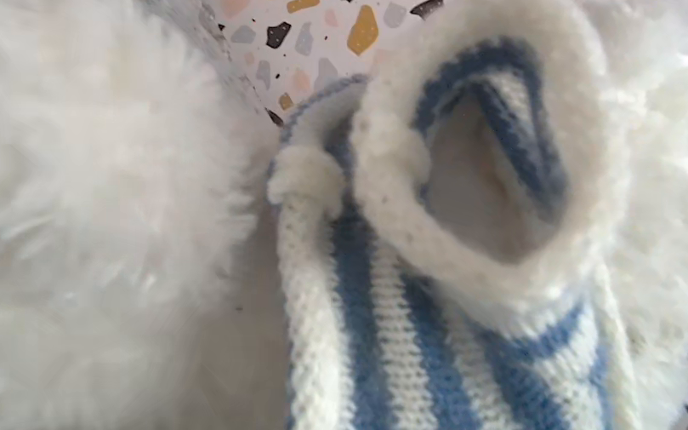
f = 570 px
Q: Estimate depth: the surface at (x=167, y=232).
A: Maybe 9.3 cm.
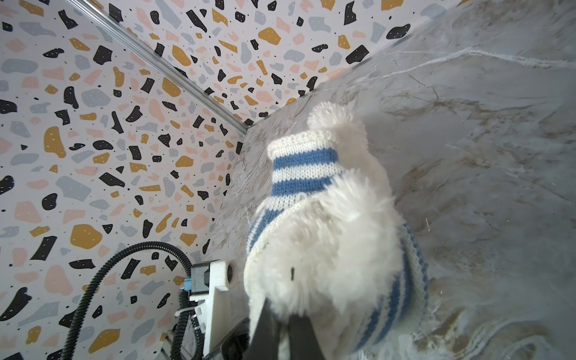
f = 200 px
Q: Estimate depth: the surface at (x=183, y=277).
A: Maybe 66.9 cm.
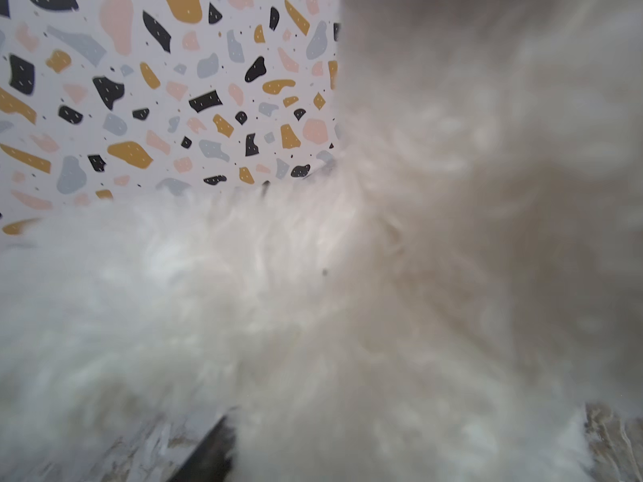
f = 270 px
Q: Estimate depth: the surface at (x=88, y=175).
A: Maybe 50.4 cm.
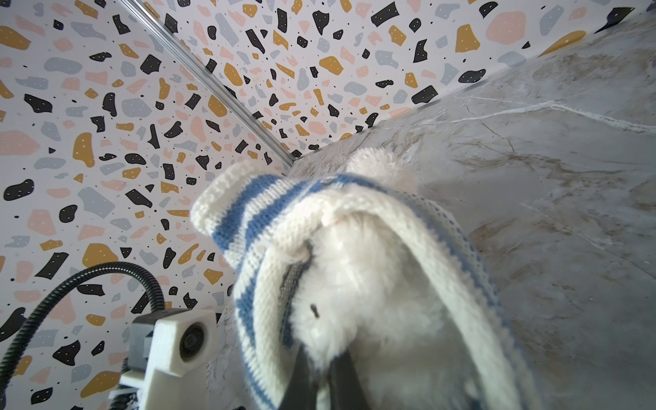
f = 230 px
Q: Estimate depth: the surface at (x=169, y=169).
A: Maybe 65.4 cm.
